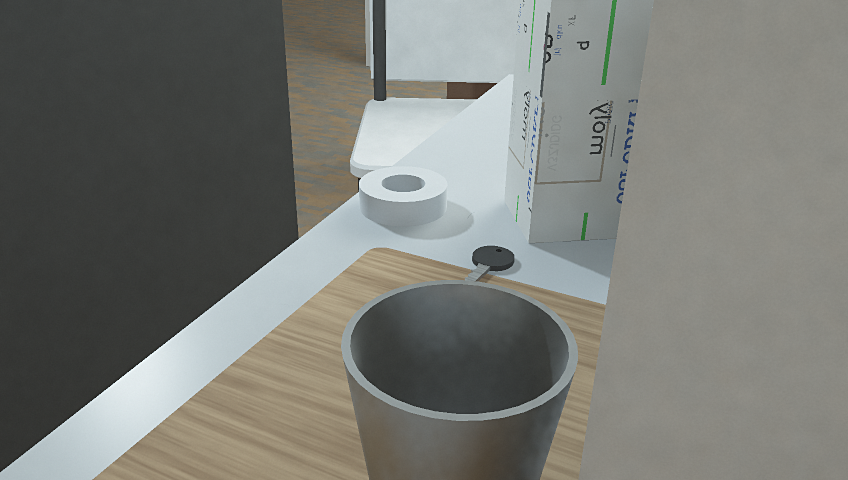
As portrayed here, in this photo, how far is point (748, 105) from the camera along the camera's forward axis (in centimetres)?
16.1

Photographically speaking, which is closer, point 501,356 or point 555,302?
point 501,356

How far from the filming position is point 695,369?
19.4cm

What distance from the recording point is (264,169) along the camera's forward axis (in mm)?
1008

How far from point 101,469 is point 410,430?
0.538 feet

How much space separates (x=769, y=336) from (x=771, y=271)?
0.018m

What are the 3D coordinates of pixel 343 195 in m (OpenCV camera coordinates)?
(-0.252, -0.139, 2.305)

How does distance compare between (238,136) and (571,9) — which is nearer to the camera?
(571,9)

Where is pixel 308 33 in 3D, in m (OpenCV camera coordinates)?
(-0.672, -1.202, 4.292)

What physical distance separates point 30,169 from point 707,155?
65.2 centimetres

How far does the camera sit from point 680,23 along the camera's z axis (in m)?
0.159

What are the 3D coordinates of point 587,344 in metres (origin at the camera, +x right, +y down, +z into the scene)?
(0.088, 0.056, 0.395)

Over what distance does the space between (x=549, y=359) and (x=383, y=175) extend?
1.003ft

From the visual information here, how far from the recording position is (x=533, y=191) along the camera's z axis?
477mm

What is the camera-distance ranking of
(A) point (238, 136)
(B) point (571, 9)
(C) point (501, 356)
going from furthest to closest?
(A) point (238, 136), (B) point (571, 9), (C) point (501, 356)

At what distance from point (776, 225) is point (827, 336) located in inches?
1.23

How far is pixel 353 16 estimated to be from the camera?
4.745 m

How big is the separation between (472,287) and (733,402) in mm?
111

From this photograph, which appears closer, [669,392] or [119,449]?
[669,392]

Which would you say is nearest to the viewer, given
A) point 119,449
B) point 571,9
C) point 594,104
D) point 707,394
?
point 707,394

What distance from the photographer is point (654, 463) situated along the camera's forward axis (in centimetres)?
21.2

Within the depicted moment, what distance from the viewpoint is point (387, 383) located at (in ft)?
0.925

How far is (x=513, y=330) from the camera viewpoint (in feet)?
0.916
